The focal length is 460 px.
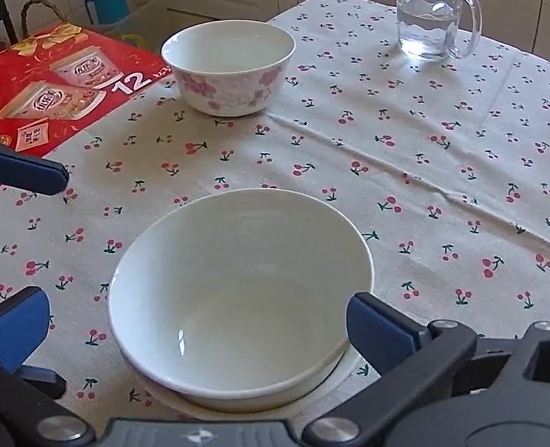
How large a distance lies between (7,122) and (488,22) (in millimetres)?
1133

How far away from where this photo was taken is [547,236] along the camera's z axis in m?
0.288

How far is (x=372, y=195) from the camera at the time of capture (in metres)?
0.319

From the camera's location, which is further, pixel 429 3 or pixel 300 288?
pixel 429 3

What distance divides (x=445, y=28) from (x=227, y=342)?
383 mm

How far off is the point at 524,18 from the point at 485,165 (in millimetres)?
922

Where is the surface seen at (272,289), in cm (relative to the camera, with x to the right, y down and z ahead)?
(-0.1, 3.0, 21.2)

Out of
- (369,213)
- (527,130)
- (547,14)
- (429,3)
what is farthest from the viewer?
(547,14)

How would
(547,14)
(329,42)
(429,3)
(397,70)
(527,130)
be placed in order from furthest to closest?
(547,14) > (329,42) > (397,70) > (429,3) > (527,130)

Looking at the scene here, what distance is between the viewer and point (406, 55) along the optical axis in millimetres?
460

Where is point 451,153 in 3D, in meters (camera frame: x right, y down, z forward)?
(0.142, -0.053, 0.349)

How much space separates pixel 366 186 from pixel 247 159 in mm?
91

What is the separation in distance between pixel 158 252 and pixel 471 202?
0.737 ft

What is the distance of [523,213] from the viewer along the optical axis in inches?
11.97

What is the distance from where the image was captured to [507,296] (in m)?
0.258

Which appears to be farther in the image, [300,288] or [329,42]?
[329,42]

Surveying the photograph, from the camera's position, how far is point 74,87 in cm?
49.1

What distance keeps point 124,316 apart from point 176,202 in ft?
0.518

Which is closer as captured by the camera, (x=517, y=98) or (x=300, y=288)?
(x=300, y=288)

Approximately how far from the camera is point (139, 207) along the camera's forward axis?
1.039 ft

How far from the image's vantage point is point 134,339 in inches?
6.49

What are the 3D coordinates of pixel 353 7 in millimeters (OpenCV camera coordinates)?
(109, -273, 547)

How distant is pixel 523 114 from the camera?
1.263ft
